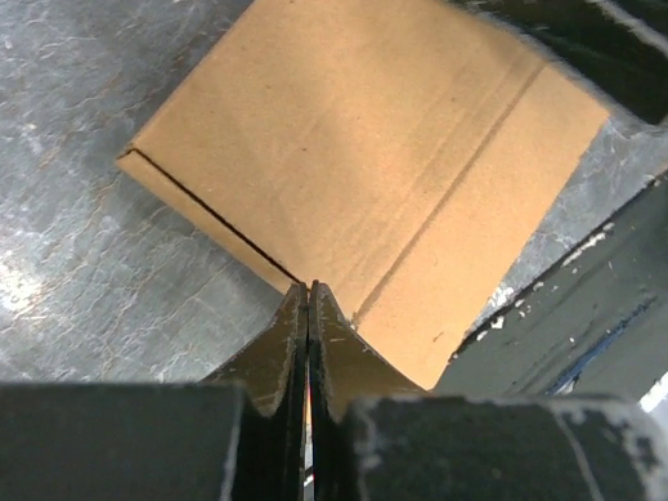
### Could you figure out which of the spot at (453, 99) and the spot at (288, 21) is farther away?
spot at (453, 99)

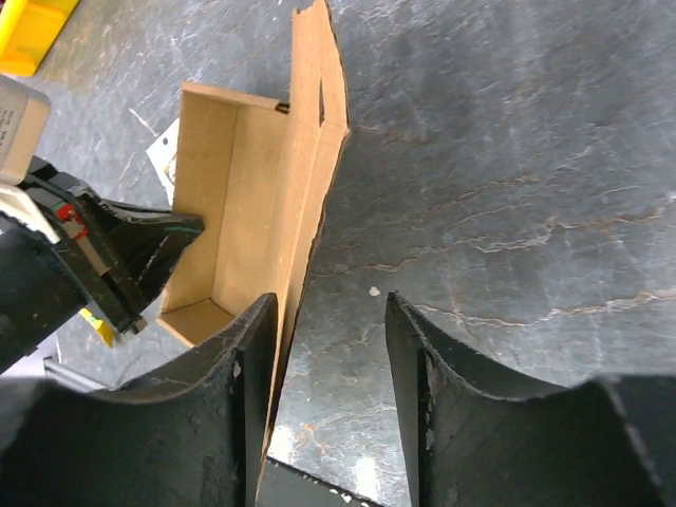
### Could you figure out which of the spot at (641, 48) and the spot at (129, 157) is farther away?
spot at (129, 157)

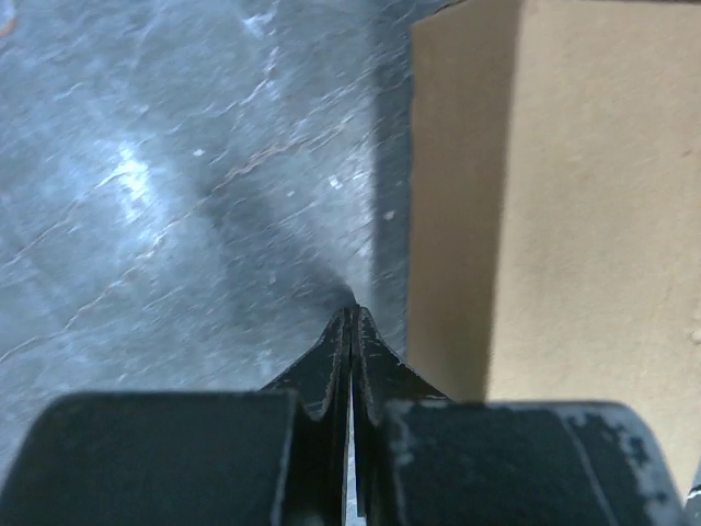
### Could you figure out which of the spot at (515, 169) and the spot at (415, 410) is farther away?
spot at (515, 169)

